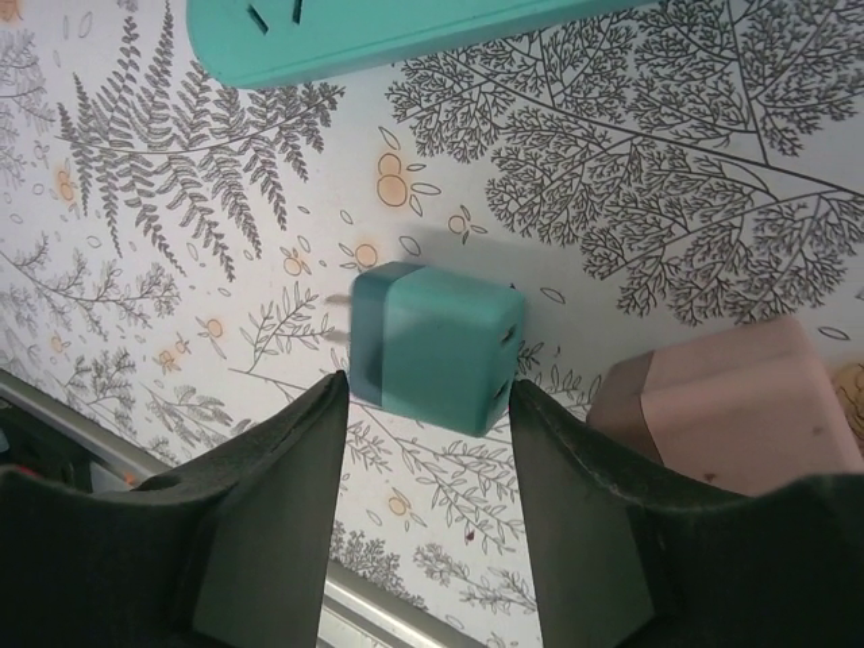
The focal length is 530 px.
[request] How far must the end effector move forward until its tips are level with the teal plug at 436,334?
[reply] 0.007 m.
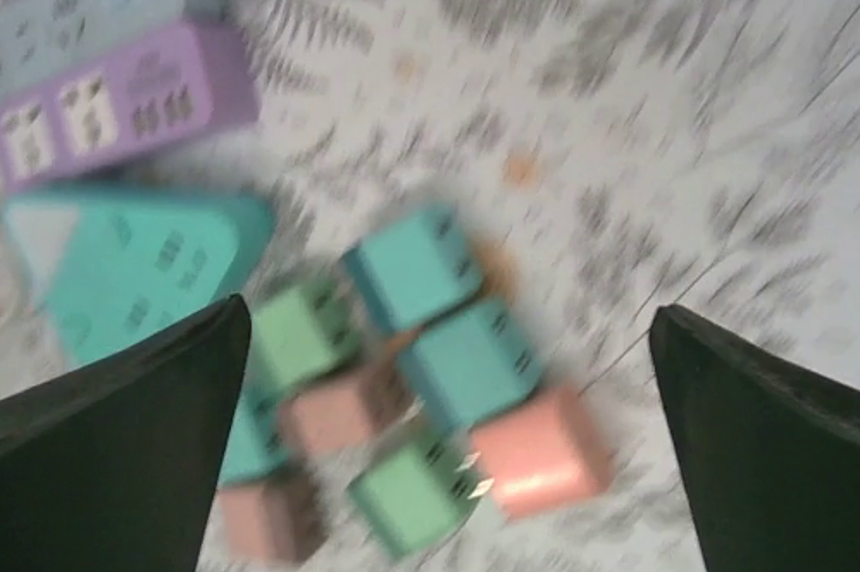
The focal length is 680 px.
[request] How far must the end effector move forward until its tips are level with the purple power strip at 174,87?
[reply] 0.162 m.
